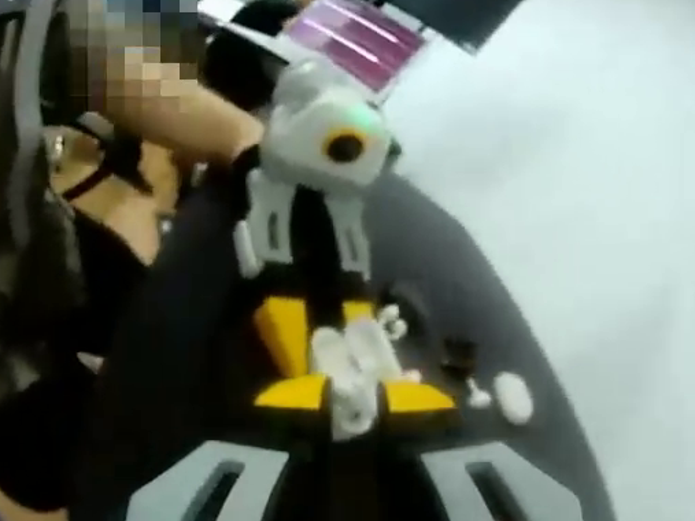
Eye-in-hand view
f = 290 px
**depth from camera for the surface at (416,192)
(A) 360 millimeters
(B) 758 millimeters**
(B) 758 millimeters

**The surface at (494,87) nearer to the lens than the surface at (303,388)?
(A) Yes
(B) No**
(B) No

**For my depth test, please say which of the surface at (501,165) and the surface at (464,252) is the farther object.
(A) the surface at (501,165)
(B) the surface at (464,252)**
(A) the surface at (501,165)

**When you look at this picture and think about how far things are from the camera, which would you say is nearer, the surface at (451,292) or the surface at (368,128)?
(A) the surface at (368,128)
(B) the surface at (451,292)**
(A) the surface at (368,128)

